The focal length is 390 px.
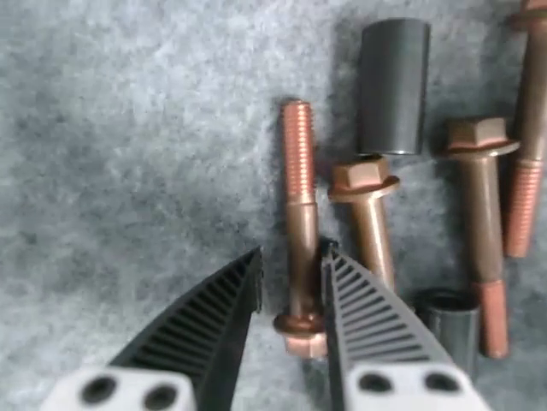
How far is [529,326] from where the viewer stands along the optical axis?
0.124m

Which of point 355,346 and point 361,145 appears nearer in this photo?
point 355,346

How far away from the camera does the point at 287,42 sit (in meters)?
0.114

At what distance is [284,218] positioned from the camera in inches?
4.79

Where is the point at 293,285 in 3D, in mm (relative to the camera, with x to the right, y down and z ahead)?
(6, 24, 117)

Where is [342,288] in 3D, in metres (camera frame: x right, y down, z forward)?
(0.017, 0.021, 0.096)

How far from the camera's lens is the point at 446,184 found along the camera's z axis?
0.387 ft

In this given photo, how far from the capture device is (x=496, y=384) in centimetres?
12.7

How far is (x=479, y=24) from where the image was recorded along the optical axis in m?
0.112

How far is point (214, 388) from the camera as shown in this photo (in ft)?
0.277

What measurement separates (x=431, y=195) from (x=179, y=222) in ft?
0.259

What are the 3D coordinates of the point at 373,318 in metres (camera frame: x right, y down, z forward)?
(0.022, 0.025, 0.084)

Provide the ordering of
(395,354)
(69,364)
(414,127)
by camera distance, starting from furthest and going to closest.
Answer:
1. (69,364)
2. (414,127)
3. (395,354)

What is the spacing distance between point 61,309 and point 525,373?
155 millimetres

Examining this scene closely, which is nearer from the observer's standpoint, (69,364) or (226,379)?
(226,379)

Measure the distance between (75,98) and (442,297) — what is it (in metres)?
0.128

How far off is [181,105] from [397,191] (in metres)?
0.072

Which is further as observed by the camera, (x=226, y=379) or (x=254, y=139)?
(x=254, y=139)

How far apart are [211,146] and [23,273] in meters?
0.075

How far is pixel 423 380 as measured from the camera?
6.9cm

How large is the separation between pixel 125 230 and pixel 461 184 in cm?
10.4

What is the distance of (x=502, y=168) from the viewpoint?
0.372ft

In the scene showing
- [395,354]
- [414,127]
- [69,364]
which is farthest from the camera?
[69,364]
